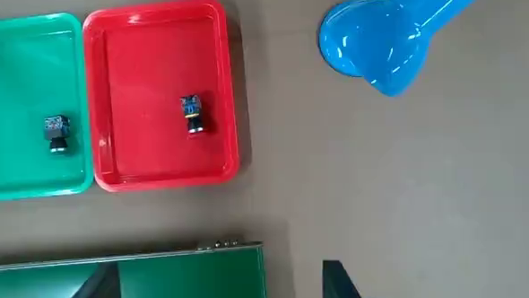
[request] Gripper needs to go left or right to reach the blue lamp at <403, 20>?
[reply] right
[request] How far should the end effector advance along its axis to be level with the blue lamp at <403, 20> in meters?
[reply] 0.182
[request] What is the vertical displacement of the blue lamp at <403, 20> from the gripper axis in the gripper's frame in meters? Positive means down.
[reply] -0.147
